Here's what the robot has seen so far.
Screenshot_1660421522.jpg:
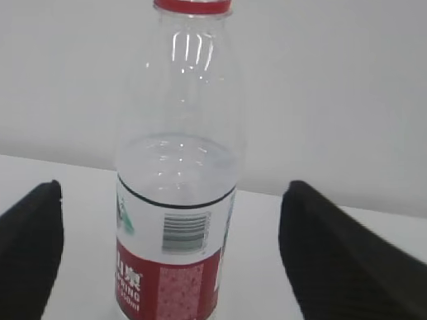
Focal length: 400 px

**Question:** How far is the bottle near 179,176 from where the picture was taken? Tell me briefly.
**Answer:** About 181 mm from the camera.

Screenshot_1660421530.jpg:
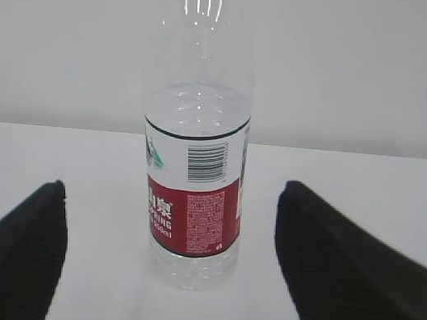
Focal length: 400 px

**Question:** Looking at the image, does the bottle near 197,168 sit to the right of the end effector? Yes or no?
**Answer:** Yes.

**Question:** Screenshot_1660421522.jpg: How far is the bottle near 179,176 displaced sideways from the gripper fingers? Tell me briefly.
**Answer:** For the bottle near 179,176: 6 mm right.

